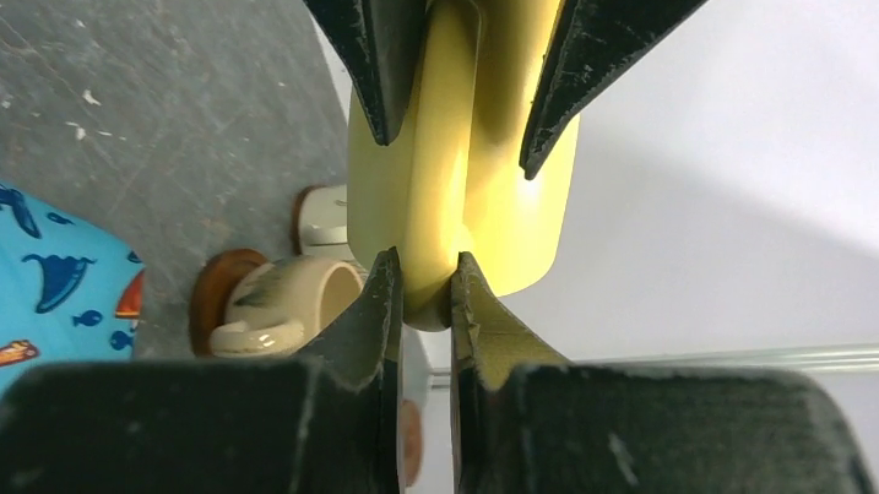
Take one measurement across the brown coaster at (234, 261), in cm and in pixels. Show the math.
Actual size ~ 8.2 cm
Edge pixels: (191, 339), (244, 249)
Size in pixels = sqrt((244 - 191)**2 + (339 - 249)**2) = 104 px
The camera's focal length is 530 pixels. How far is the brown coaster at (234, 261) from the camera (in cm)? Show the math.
Distance = focal length * actual size / size in pixels = 530 * 8.2 / 104 = 41.8 cm
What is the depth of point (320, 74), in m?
0.633
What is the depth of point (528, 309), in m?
0.822
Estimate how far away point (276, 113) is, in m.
0.525
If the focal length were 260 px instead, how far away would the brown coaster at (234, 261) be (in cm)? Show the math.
Distance = focal length * actual size / size in pixels = 260 * 8.2 / 104 = 20.5 cm
